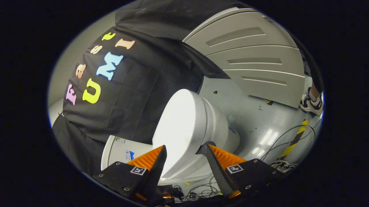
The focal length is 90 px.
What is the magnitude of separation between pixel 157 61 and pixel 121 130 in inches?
43.65

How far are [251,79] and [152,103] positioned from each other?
1.064m

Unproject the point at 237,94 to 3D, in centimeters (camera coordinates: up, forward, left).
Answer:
(11.1, 77.3, -47.2)

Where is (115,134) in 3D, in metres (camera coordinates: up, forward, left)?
(-0.455, 0.879, 0.932)

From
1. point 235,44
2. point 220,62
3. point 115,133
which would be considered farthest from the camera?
point 115,133

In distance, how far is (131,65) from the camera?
893 millimetres

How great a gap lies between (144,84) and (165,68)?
359 mm

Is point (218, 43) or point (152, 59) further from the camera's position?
point (152, 59)

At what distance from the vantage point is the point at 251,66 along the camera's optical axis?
0.869 ft

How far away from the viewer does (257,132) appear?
0.477 metres

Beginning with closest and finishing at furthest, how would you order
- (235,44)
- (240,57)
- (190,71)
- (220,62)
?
(235,44)
(240,57)
(220,62)
(190,71)

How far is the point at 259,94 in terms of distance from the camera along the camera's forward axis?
447mm

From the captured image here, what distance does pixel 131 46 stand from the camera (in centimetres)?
78.6

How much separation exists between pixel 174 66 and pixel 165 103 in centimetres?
57.2

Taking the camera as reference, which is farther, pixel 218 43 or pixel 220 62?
pixel 220 62

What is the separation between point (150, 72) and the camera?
1.028m

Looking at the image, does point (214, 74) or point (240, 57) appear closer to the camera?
point (240, 57)

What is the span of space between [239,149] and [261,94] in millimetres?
454

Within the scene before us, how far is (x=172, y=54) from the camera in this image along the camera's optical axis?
104.1 cm

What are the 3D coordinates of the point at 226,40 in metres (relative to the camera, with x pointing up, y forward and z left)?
(0.234, 0.202, -0.124)

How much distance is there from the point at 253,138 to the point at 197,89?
1099 mm

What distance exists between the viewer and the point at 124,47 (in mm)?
757

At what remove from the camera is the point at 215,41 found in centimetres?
23.5
